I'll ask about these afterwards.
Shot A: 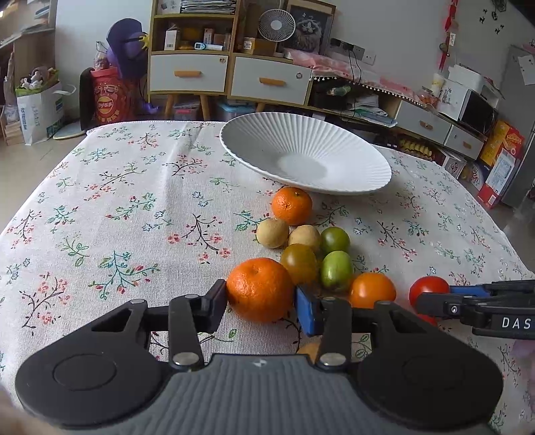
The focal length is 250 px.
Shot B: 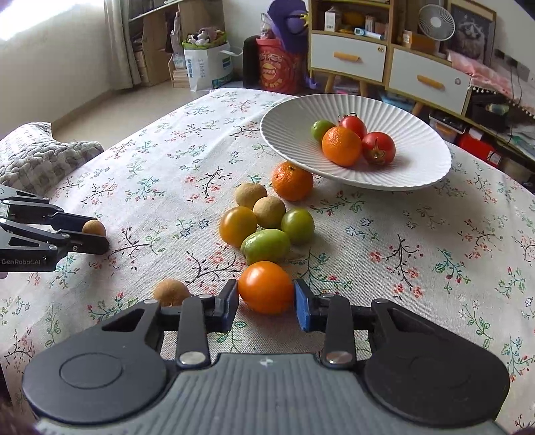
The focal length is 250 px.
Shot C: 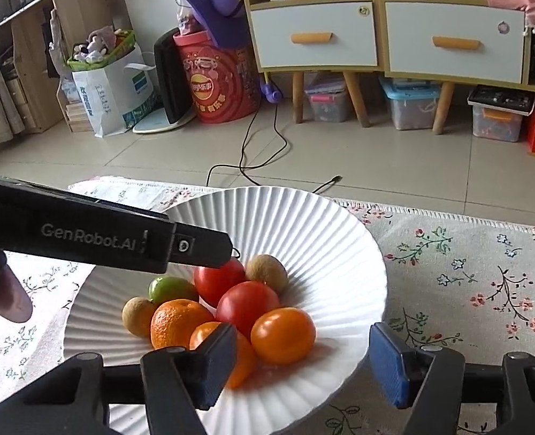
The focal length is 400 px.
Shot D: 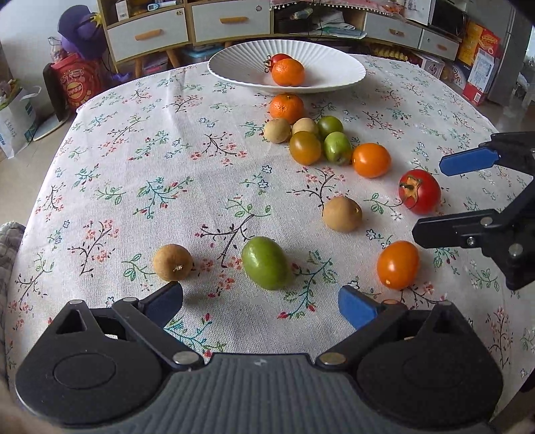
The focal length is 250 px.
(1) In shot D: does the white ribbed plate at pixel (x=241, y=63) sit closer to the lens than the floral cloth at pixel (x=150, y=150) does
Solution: No
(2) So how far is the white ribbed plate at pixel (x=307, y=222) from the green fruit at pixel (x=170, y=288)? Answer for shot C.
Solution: 0.105 metres
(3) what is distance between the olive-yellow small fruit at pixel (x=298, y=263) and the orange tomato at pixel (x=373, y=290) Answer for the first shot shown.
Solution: 0.058 metres
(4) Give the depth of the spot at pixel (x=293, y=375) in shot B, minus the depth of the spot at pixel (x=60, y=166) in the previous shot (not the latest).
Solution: -1.437 metres
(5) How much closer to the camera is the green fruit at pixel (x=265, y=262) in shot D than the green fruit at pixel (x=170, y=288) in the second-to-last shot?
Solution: 0.111 metres
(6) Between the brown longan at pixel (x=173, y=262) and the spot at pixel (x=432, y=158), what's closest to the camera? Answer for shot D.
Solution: The brown longan at pixel (x=173, y=262)
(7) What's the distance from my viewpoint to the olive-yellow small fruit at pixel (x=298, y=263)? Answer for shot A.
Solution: 0.175 metres
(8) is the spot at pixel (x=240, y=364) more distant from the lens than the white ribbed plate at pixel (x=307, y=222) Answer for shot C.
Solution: No
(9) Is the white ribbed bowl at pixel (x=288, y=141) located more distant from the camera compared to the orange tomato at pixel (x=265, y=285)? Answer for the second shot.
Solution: Yes
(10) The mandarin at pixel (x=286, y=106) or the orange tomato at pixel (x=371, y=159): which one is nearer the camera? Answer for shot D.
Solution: The orange tomato
